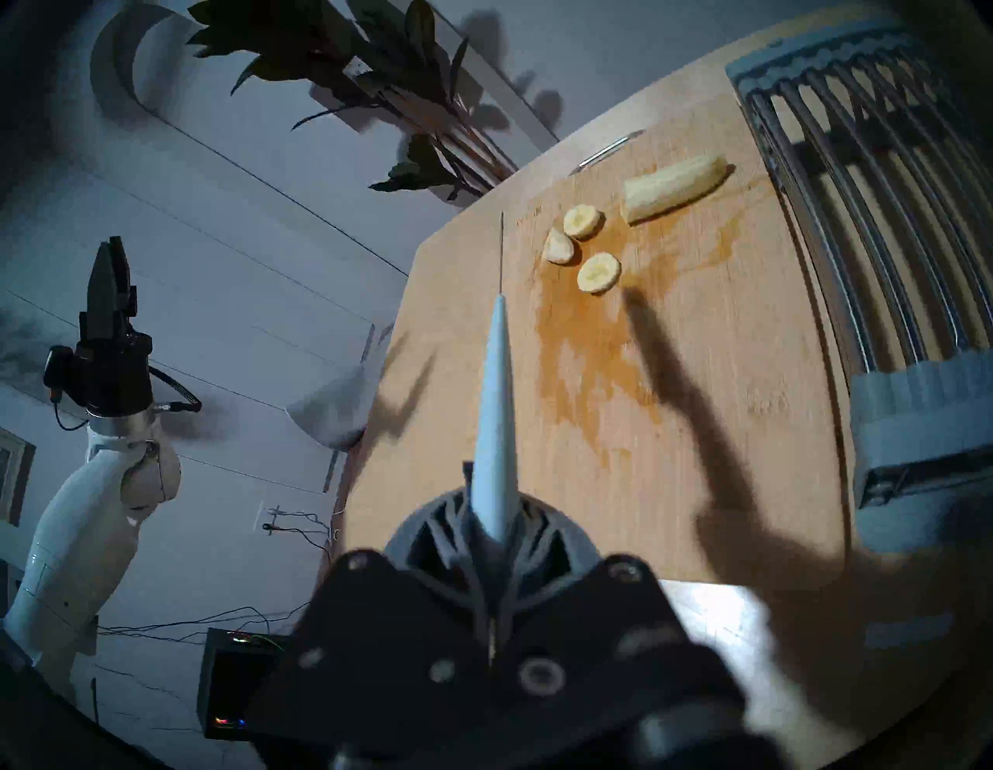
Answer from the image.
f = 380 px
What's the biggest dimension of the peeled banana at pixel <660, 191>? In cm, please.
7.6 centimeters or so.
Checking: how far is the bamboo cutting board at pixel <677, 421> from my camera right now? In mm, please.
It's 203 millimeters away.
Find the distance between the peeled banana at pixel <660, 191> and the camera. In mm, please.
249 millimeters or so.
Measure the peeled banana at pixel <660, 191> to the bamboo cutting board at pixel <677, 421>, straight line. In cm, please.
It comes to 16.3 centimeters.
